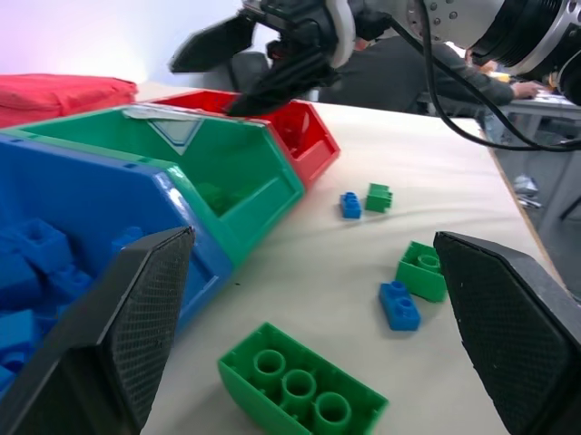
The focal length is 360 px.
(1) Turning the image 90 degrees clockwise, in which half would the blue block at (402, 313) land, bottom or top?
Solution: bottom
(2) Would a gripper nudging the blue block at (402, 313) straight to the image's closest side edge push it right or left?
Solution: right
(3) Turn the image a quarter turn counterclockwise. Which of the blue brick at (43, 244) or the slimmer green block at (289, 390) would then be further left?
Solution: the blue brick
(4) To centre the blue brick at (43, 244) in the photo, should the blue brick at (43, 244) be slid left or right, as seen from the camera?
Solution: right
(5) If the blue brick at (43, 244) were packed so it is in the same image column as the slimmer green block at (289, 390), would that mean pushing it right?
Solution: yes
